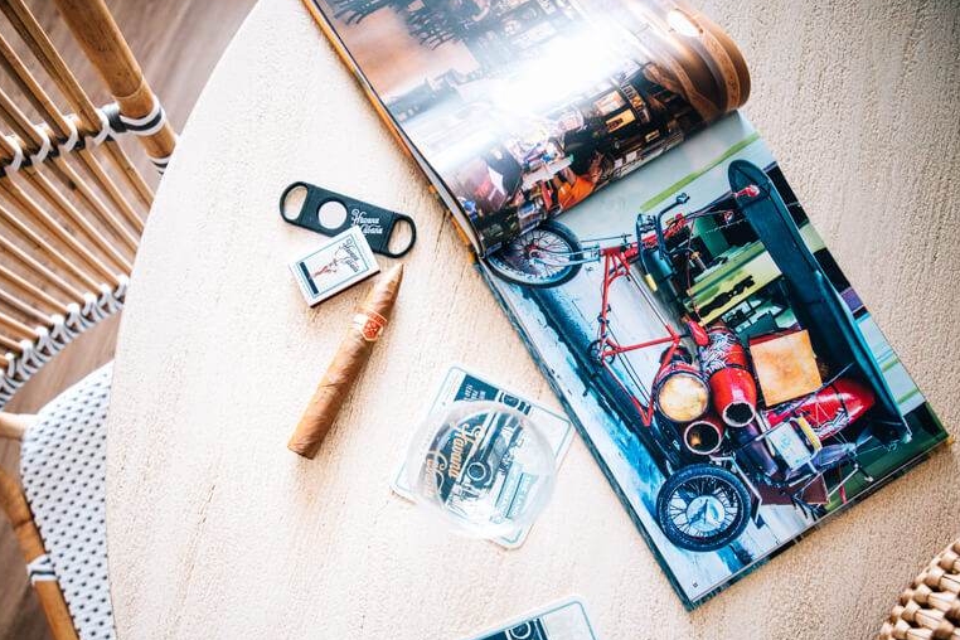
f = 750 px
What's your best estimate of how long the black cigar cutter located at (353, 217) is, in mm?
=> 92 mm
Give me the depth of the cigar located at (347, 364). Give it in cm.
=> 47.0 cm
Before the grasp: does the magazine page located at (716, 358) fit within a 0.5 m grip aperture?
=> yes
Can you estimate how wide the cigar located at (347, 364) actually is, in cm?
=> 1.8 cm
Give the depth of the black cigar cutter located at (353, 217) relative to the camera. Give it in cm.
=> 49.6 cm
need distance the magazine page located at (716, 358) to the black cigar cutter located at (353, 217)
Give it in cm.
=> 24.8 cm
